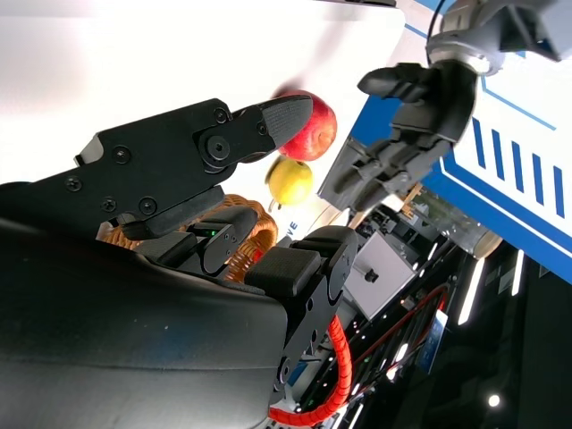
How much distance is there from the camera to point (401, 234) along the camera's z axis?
6.70m

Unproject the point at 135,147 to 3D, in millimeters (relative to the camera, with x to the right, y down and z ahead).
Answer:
(-31, -14, 72)

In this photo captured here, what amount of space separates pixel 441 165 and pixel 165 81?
116.9 centimetres

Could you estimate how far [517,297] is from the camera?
425.3 centimetres

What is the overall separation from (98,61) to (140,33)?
30mm

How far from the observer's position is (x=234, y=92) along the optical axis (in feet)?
1.05

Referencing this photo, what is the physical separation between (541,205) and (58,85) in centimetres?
129.0

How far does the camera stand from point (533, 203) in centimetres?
110.5

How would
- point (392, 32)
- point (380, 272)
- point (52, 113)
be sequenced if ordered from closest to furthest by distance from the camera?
point (52, 113) → point (392, 32) → point (380, 272)

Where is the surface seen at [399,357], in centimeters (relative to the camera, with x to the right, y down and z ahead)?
(166.5, 209.3, 523.9)

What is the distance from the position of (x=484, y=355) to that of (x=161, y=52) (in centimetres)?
483.5

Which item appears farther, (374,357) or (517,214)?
(374,357)

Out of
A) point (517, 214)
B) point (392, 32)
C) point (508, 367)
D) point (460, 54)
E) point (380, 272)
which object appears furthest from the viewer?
point (508, 367)

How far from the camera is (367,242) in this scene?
5.877ft

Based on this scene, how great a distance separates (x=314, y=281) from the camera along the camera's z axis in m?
0.11

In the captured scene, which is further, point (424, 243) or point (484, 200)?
point (424, 243)

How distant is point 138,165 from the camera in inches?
2.87

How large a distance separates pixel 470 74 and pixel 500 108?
85.5 centimetres

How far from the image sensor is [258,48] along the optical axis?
0.31 metres

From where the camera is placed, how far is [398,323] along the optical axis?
6.12 metres

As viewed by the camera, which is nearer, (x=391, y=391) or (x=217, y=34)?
(x=217, y=34)

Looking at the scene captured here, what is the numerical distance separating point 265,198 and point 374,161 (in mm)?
214

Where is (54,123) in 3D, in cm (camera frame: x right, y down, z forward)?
(-12.8, -5.1, 19.1)
